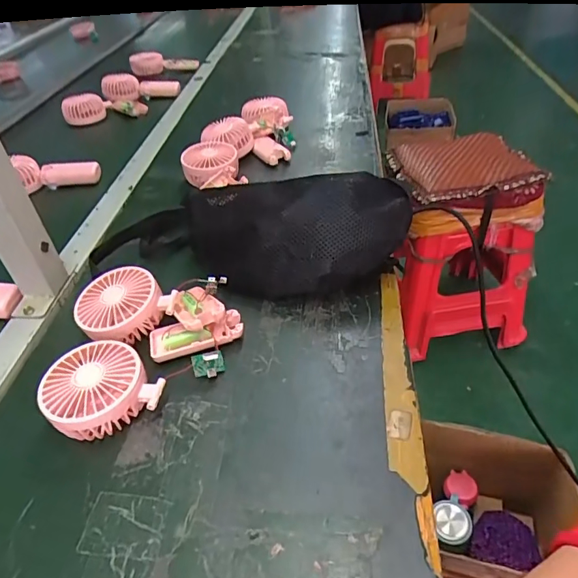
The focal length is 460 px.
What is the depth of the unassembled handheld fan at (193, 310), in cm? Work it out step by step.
Edges: (84, 288), (239, 338)
Real size ≈ 17.1 cm
Apparent size = sqrt((239 - 84)^2 + (338 - 288)^2) = 163 px
Distance from the camera = focal length * real size / apparent size = 460 * 17.1 / 163 = 48.3 cm
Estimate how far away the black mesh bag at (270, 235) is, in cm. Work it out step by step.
Edges: (89, 263), (411, 223)
Real size ≈ 38.0 cm
Apparent size = sqrt((411 - 89)^2 + (263 - 223)^2) = 324 px
Distance from the camera = focal length * real size / apparent size = 460 * 38.0 / 324 = 54.0 cm
